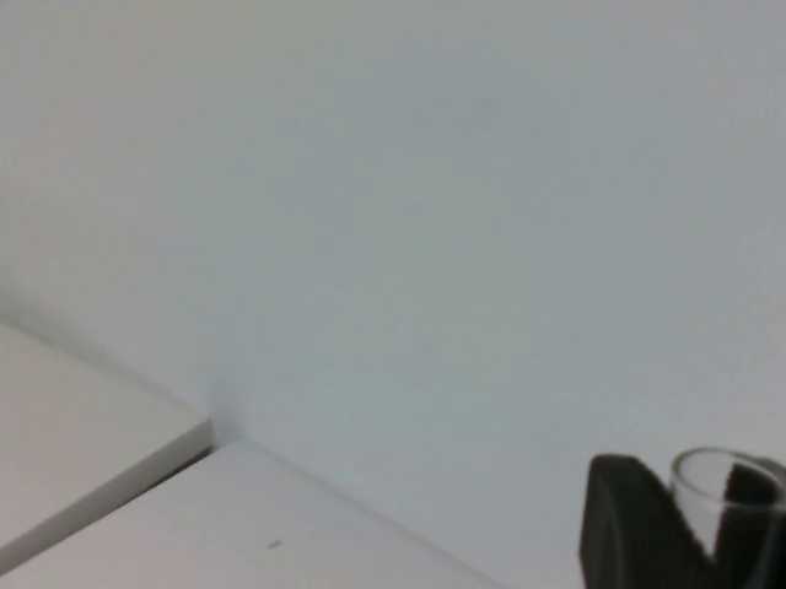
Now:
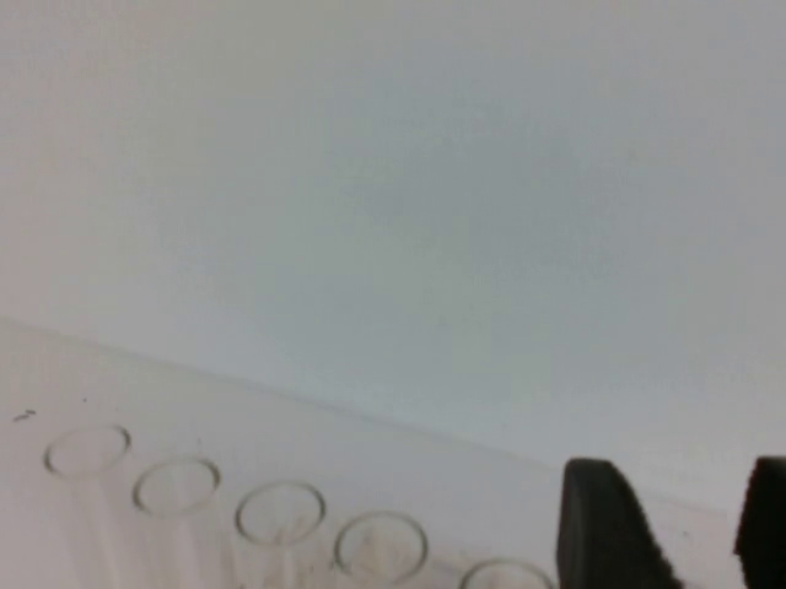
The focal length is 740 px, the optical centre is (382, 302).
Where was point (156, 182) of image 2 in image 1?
[371, 391]
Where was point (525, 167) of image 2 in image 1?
[632, 449]
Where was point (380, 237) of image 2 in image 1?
[524, 467]
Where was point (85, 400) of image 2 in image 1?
[309, 538]
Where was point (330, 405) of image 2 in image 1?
[483, 573]
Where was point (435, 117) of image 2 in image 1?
[566, 400]
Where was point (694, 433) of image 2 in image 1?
out of view
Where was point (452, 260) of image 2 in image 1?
[578, 497]
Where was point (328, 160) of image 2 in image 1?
[489, 407]
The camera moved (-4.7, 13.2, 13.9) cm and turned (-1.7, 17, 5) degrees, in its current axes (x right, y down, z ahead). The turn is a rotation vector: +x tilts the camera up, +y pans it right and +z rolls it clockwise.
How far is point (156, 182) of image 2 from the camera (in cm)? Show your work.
Same point in image 1: (371, 391)
Lens distortion: small
With the camera's turn undone = (371, 391) rotated by (1.7, -17, -5) degrees = (152, 383)
Shift in y = 383 - 182 = 201 px
Pixels from centre = 383 - 302 = 81 px
Depth = (focal length * move down - pixels from centre * move ahead) / shift = (740 * 13.2 - 81 * 13.9) / 201 = (9768 - 1125.9) / 201 = 8642.1 / 201 = 43.0 cm
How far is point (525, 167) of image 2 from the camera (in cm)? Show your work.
Same point in image 1: (632, 449)
Lens distortion: small
With the camera's turn undone = (632, 449) rotated by (1.7, -17, -5) degrees = (413, 407)
Shift in y = 407 - 167 = 240 px
Pixels from centre = 407 - 302 = 105 px
Depth = (focal length * move down - pixels from centre * move ahead) / shift = (740 * 13.2 - 105 * 13.9) / 240 = (9768 - 1459.5) / 240 = 8308.5 / 240 = 34.6 cm
